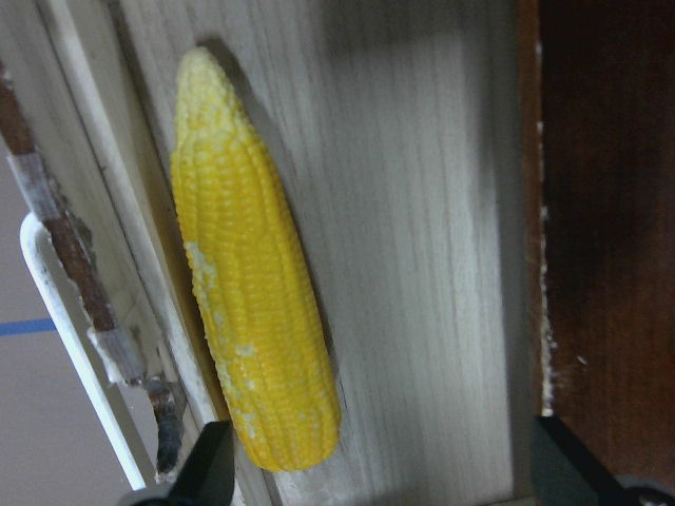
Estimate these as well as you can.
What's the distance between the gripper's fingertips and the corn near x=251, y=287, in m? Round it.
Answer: 0.07
